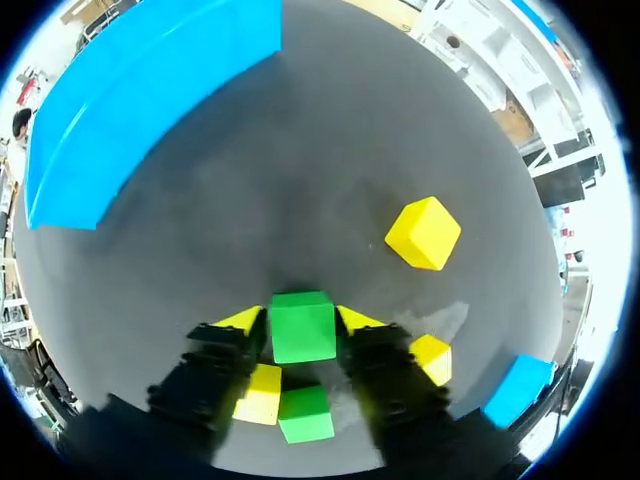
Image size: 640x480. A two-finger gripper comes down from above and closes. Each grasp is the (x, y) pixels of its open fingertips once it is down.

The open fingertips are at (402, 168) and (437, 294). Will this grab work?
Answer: Yes

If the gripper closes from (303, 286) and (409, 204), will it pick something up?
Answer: No

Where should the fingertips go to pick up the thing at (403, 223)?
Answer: [[371, 280], [454, 209]]

